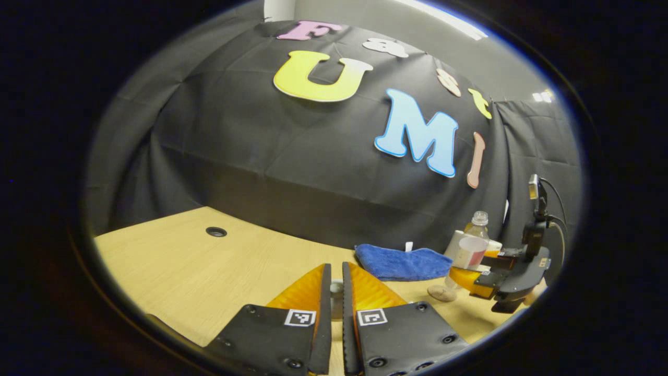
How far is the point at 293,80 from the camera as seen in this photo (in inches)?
17.95

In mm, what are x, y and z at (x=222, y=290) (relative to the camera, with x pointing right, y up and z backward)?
(-167, -164, -165)

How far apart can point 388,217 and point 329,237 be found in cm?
21.3

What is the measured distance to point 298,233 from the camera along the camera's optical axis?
1.709 ft

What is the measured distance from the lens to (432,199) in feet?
1.817

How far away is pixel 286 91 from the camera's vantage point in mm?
456

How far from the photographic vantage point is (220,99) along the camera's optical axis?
0.424 metres

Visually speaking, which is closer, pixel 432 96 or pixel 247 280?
pixel 247 280

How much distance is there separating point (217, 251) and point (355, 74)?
2.546ft

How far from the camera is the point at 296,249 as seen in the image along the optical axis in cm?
42.6

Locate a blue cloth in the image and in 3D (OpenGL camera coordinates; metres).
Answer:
[402, 262], at (0.200, -0.233, -0.424)

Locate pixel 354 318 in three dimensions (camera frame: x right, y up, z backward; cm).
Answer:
(1.0, -7.2, -6.2)

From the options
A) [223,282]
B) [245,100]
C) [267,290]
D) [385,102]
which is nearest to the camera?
[223,282]

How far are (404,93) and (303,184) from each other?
0.579 m

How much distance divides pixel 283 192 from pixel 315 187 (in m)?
0.103

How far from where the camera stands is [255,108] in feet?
1.476

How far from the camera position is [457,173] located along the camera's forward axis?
1.844 ft

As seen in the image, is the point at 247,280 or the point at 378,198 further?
the point at 378,198
